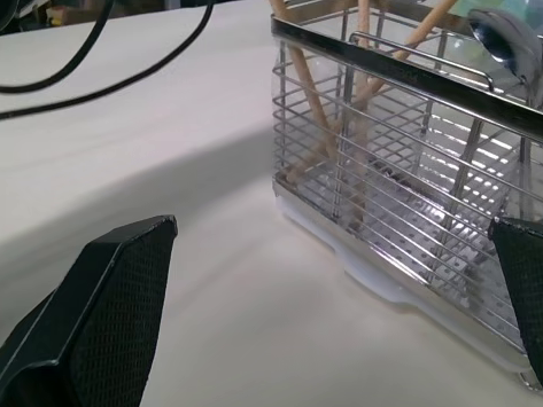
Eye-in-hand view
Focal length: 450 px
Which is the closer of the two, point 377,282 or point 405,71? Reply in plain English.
Between point 377,282 and point 405,71, the one more in the foreground is point 405,71.

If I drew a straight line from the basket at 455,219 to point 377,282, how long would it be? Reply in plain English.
The segment joining the basket at 455,219 and point 377,282 has a length of 78 mm.

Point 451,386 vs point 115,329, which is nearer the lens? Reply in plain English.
Checking point 451,386 against point 115,329, the one with less depth is point 115,329.

